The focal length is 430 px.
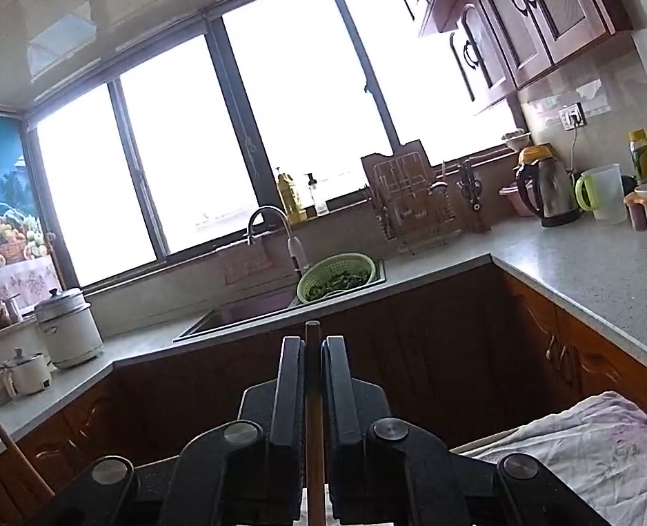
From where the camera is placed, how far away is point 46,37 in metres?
1.494

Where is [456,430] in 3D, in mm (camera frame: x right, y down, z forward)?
(470, 590, 1364)

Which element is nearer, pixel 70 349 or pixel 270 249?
pixel 70 349

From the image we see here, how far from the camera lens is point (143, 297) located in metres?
2.054

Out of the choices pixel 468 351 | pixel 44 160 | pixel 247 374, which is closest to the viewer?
pixel 468 351

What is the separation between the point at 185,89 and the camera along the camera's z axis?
2.042 metres

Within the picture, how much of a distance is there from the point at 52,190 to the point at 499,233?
2434 millimetres

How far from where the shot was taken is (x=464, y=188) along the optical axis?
1573 mm

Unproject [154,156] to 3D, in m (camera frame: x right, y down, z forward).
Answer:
(-0.914, -0.570, 2.120)

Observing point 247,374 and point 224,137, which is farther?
point 224,137

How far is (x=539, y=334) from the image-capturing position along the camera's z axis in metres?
0.966

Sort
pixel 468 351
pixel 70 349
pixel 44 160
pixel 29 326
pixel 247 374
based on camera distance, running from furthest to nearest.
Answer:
pixel 44 160 → pixel 29 326 → pixel 70 349 → pixel 247 374 → pixel 468 351

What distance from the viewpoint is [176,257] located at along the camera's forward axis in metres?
2.157

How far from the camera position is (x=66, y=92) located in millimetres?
2054

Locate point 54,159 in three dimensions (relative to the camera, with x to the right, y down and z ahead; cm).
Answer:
(-164.3, -61.6, 216.4)

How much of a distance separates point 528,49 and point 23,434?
1.854 metres

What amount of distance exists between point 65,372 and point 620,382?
71.06 inches

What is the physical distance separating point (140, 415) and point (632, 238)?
174.5 cm

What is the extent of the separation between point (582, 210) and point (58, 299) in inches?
80.54

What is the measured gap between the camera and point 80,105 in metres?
2.099

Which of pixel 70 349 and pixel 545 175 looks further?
pixel 70 349

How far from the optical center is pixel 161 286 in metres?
2.027

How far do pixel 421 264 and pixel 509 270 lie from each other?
396 millimetres
